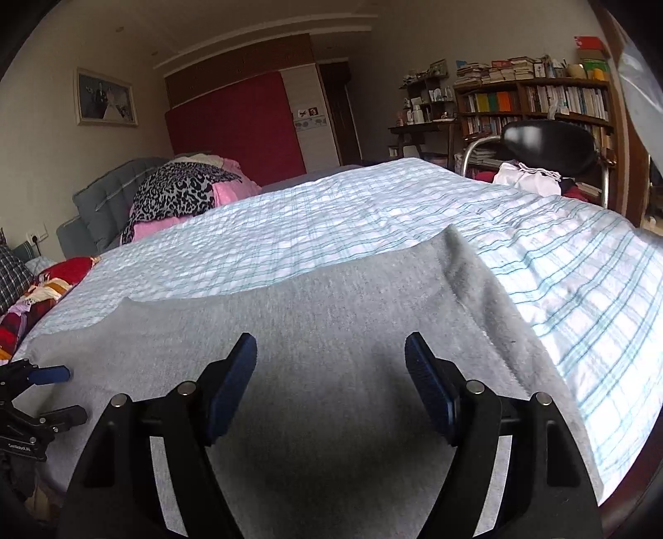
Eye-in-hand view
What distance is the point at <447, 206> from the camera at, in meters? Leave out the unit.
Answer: 0.385
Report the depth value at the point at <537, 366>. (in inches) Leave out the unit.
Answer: 3.5
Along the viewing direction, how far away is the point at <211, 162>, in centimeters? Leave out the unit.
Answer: 189.2
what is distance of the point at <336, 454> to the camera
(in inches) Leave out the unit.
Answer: 3.8
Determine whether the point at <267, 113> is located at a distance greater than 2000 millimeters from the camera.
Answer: Yep.
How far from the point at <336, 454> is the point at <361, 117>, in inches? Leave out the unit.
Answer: 219.5
